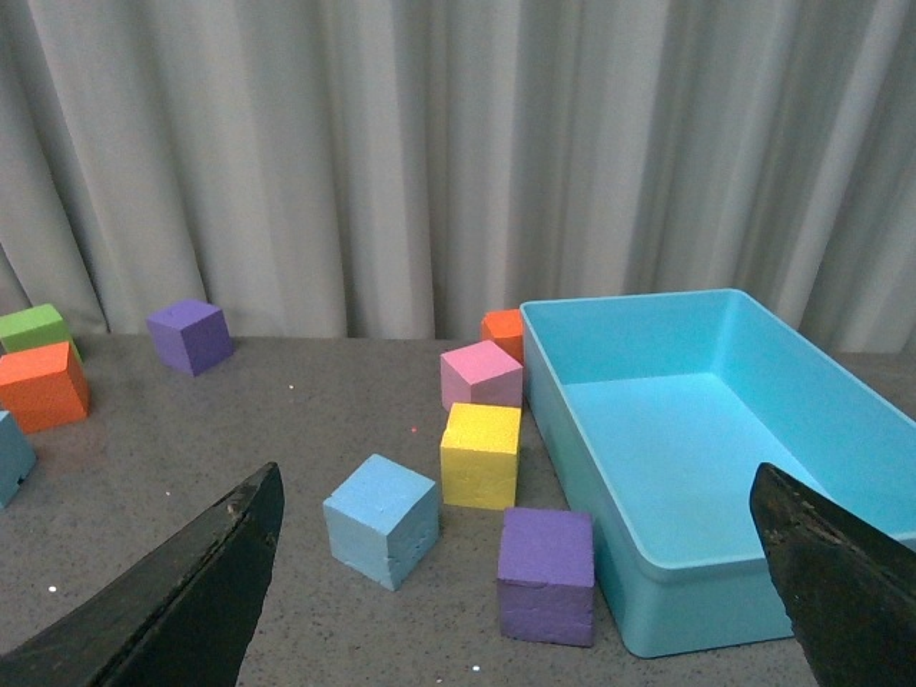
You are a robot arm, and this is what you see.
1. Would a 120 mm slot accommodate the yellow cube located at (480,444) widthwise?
yes
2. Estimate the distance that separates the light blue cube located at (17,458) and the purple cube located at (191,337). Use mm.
about 197 mm
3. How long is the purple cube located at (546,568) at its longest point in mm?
about 82 mm
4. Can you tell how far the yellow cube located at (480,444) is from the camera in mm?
about 444 mm
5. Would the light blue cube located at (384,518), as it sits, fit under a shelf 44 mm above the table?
no
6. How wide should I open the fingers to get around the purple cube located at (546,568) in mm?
about 56 mm
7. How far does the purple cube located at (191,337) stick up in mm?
about 57 mm
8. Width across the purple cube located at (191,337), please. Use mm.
about 85 mm
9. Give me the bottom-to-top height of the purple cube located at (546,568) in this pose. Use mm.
about 64 mm
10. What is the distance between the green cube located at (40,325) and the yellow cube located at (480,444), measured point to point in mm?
about 536 mm
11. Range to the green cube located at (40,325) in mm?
about 638 mm
